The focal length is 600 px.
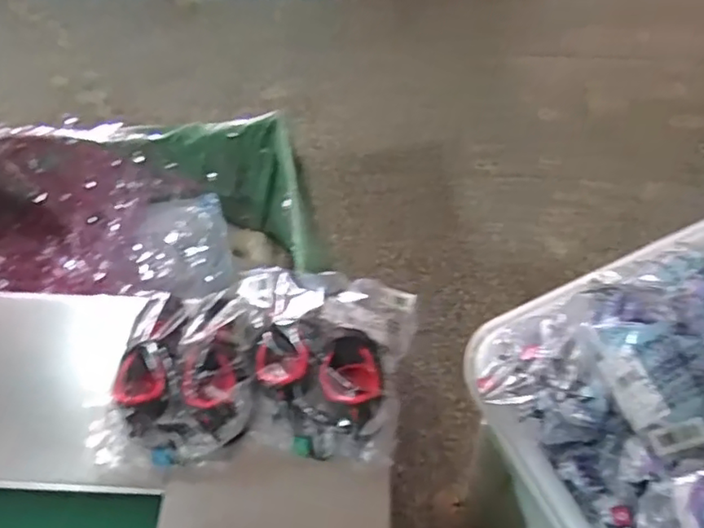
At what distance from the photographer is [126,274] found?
3.913 feet

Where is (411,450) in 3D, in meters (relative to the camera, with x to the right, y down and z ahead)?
(0.135, 0.418, 1.357)

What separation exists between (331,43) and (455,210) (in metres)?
1.163

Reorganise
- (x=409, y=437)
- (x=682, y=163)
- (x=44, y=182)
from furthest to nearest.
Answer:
(x=682, y=163), (x=409, y=437), (x=44, y=182)

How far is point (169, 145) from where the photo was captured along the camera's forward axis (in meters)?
1.114

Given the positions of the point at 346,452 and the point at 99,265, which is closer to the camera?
the point at 346,452

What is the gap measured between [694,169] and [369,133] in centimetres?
105.7

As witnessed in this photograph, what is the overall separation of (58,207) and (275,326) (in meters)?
0.760

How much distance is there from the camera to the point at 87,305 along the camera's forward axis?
91.7 centimetres

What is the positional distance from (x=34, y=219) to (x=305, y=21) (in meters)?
1.744

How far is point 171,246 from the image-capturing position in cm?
119.3

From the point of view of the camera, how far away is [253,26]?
103.75 inches

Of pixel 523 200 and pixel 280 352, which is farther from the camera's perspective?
pixel 523 200

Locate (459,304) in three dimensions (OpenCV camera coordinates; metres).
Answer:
(0.281, 0.106, 1.585)

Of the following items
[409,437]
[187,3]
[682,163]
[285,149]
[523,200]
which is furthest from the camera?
[187,3]

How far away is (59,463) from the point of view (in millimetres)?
955

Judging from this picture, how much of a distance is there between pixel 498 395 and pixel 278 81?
1.575 metres

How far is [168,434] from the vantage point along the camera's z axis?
656 mm

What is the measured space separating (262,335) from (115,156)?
630mm

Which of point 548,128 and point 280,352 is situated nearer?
point 280,352

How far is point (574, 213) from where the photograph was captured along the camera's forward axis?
5.716 feet

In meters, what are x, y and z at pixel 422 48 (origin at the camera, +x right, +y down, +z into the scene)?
(0.288, -0.882, 2.472)

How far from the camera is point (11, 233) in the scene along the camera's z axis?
3.956ft
